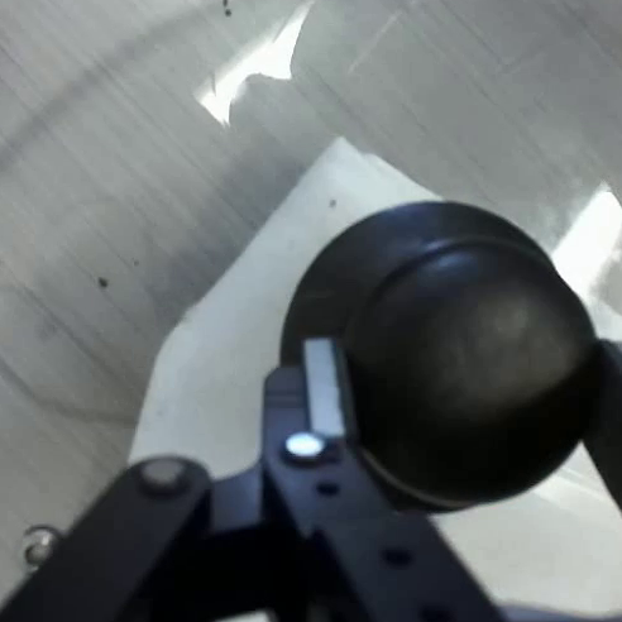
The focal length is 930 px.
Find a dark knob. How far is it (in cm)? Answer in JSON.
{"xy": [444, 301], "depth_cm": 15.6}
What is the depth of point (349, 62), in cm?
25.8
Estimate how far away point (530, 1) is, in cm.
26.0
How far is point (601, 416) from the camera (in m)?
0.162
